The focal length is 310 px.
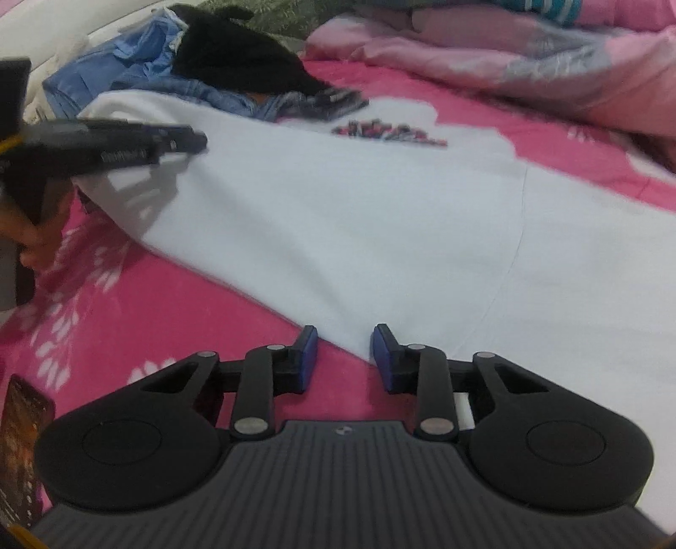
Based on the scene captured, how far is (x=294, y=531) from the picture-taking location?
0.107 feet

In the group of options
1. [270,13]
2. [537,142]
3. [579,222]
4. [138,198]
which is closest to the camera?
[579,222]

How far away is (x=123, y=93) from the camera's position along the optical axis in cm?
20.8

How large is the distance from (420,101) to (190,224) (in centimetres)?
25.9

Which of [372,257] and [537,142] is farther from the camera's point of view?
[537,142]

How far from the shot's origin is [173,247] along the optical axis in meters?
0.190

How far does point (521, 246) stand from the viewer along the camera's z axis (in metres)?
0.161

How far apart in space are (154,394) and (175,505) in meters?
0.033

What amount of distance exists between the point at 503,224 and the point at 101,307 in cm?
27.1

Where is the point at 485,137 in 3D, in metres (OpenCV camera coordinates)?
(0.124, -0.112, 0.242)

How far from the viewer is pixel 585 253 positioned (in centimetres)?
15.1

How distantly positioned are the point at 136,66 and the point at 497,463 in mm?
447

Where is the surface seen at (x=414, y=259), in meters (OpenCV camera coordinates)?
(0.038, -0.002, 0.167)

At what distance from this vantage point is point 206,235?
0.190m

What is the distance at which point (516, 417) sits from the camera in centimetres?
5.5

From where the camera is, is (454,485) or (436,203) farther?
(436,203)

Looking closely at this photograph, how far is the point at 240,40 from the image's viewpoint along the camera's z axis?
294 mm

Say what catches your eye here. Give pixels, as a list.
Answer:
- phone (21,443)
